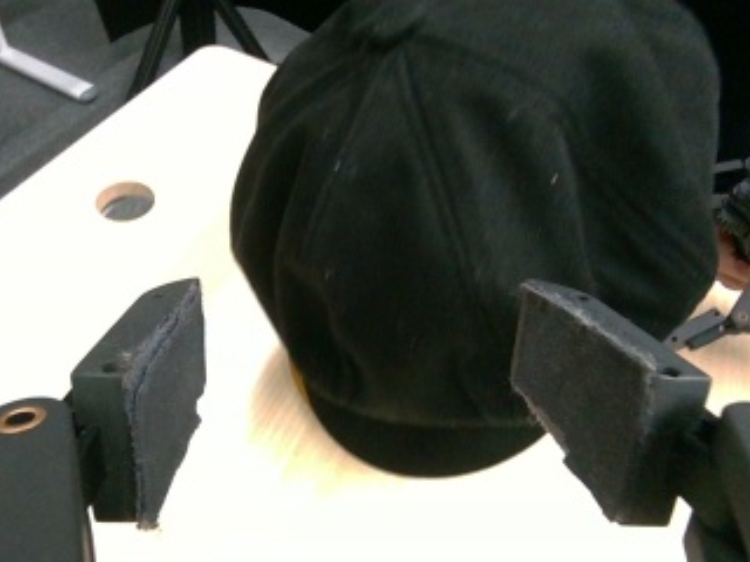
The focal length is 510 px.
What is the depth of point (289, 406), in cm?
34.2
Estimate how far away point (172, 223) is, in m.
0.427
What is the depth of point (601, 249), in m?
0.178
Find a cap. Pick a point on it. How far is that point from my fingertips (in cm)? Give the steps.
Where the fingertips would meet: at (362, 310), depth: about 11.2 cm
Cap: at (488, 211), depth: about 15.8 cm
Forward = object depth - fingertip depth = 15.8 - 11.2 = 4.6 cm
Right of the fingertips: about 4.4 cm
Down from the fingertips: about -2.8 cm
Distance = sqrt(forward^2 + right^2 + down^2) = sqrt(4.6^2 + 4.4^2 + (-2.8)^2) = 7.0 cm
